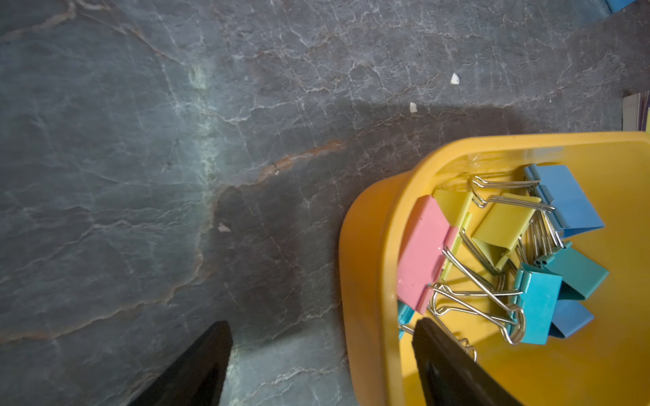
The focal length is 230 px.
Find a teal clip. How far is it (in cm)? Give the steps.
Position in the image: (540, 284)
Edge pixels: (522, 342), (541, 268)
Span in pixels = √((541 − 522)² + (342 − 268)²) = 76 px
Actual span ≈ 5.3 cm
Depth = focal length × actual span / span in pixels = 230 × 5.3 / 76 = 16.0 cm
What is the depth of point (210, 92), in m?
0.119
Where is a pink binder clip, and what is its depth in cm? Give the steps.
Position in the image: (430, 233)
Edge pixels: (402, 301), (440, 208)
Span in pixels = √((440 − 402)² + (301 − 208)²) = 100 px
Actual span ≈ 5.2 cm
Depth = focal length × actual span / span in pixels = 230 × 5.2 / 100 = 12.0 cm
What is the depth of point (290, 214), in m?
0.133
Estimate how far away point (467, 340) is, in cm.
17.7
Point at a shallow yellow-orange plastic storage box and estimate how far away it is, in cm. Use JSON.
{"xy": [592, 368], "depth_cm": 16.6}
